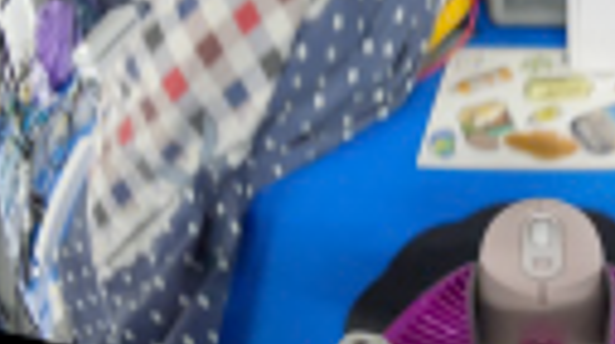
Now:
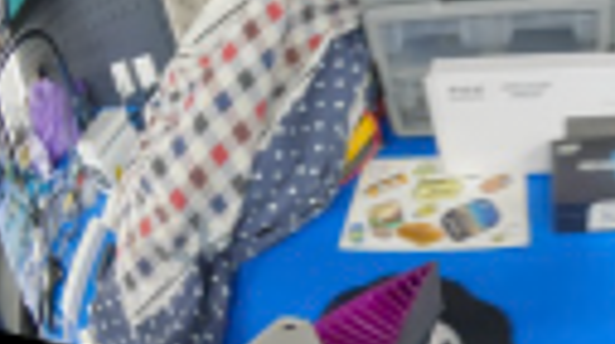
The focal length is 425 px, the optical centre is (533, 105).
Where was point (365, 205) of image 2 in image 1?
[455, 106]
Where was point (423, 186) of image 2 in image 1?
[537, 84]
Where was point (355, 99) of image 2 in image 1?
out of view
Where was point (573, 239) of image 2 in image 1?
out of view
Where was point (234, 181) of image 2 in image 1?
[265, 60]
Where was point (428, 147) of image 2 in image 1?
[538, 38]
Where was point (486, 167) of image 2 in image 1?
out of view
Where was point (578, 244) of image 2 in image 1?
out of view
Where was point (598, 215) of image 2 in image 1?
out of view
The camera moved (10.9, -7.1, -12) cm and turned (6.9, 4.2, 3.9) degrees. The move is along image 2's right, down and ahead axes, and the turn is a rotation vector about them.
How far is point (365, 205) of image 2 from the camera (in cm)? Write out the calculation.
Match in image 1: (455, 106)
Lens distortion: too large to triangulate
Depth by eye ≈ 47.3 cm
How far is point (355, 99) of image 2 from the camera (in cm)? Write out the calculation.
Match in image 1: out of view, so can't triangulate
Depth by eye ≈ 48.3 cm
